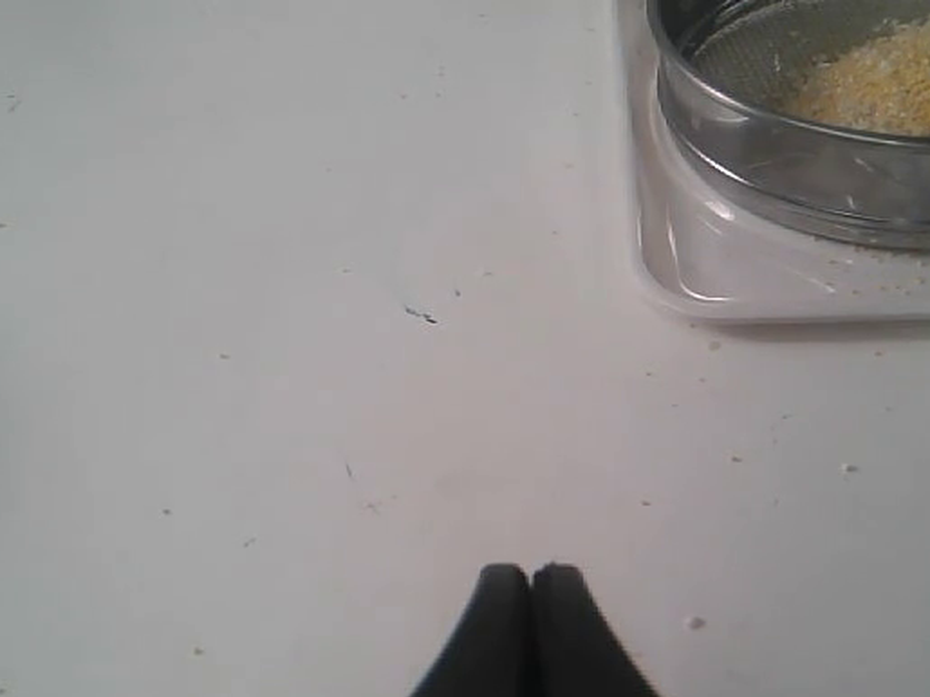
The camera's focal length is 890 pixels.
- The sieve: still ahead of the fingertips after they advance 20 cm in the direction they face?
= yep
- The sieve right of the gripper?
= yep
- What is the up/down distance the TCP must travel in the tool frame to align with the sieve, in centimetres?
= up 7
